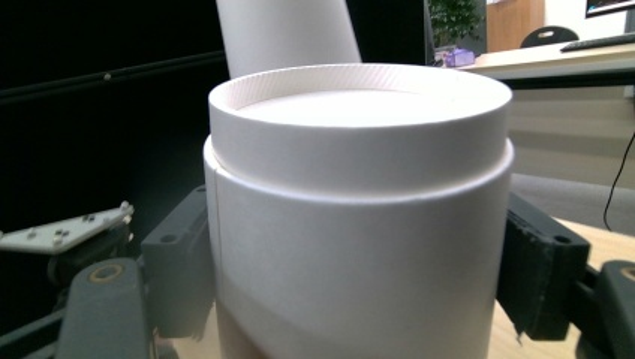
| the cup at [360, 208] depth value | 0.05m |
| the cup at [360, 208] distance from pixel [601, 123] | 1.50m |
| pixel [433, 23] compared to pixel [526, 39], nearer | pixel [526, 39] |
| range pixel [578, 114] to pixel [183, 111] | 1.49m |
